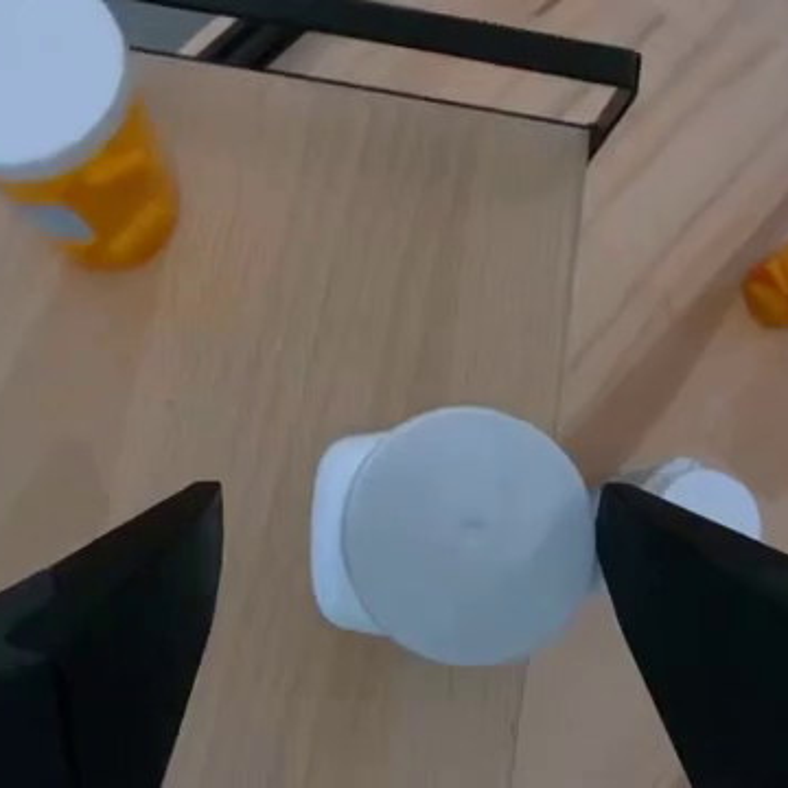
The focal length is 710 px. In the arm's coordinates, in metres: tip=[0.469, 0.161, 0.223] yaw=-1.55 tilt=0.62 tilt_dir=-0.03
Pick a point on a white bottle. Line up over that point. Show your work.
White bottle: pixel (460, 535)
Where the gripper would land: (424, 523)
Gap right in the image ≈ 0.005 m
Gap up in the image ≈ -0.001 m
Image right, in the arm's axes = (cos(yaw), sin(yaw)) = (cos(-1.55), sin(-1.55)) = (0.021, -1.000)
Image up, in the arm's axes = (-sin(yaw), cos(yaw)) = (1.000, 0.021)
Move = gap right * image right + gap up * image up = 0.005 * (0.021, -1.000) + (-0.001) * (1.000, 0.021) = (-0.001, -0.005) m
Target = tip + move = (0.469, 0.161) + (-0.001, -0.005) = (0.468, 0.156) m
Length of the move = sqrt((-0.001)^2 + (-0.005)^2) = 0.005 m
Already lined up (within 0.02 m)? 0.005 < 0.02, so yes
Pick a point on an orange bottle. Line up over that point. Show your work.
Orange bottle: pixel (44, 128)
Where the gripper would land: (424, 523)
Gap right in the image ≈ -0.071 m
Gap up in the image ≈ 0.077 m
Image right, in the arm's axes = (cos(yaw), sin(yaw)) = (cos(-1.55), sin(-1.55)) = (0.021, -1.000)
Image up, in the arm's axes = (-sin(yaw), cos(yaw)) = (1.000, 0.021)
Move = gap right * image right + gap up * image up = -0.071 * (0.021, -1.000) + 0.077 * (1.000, 0.021) = (0.076, 0.073) m
Target = tip + move = (0.469, 0.161) + (0.076, 0.073) = (0.545, 0.234) m
Length of the move = sqrt(0.076^2 + 0.073^2) = 0.105 m
Already lined up (within 0.02 m)? 0.105 >= 0.02, so no
